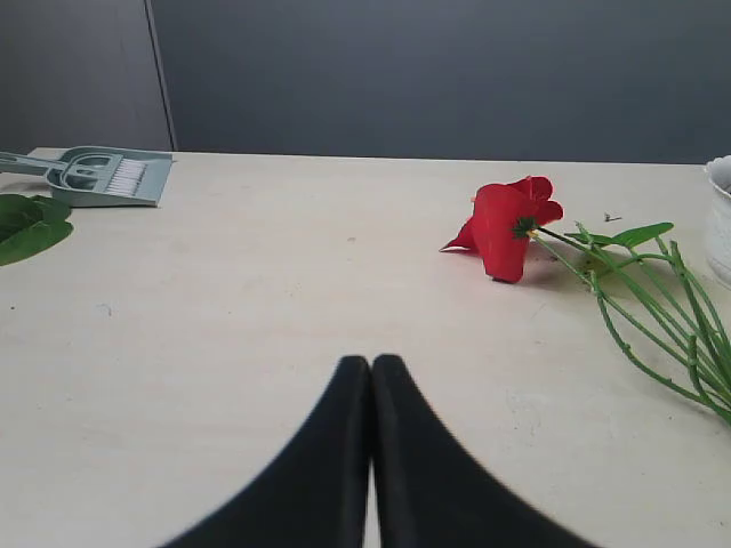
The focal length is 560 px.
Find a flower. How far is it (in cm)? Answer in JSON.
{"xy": [508, 224], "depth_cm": 43.3}
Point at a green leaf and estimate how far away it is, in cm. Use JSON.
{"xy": [29, 224], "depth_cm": 50.8}
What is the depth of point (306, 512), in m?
0.064
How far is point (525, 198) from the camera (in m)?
0.422
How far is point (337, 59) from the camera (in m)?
0.845
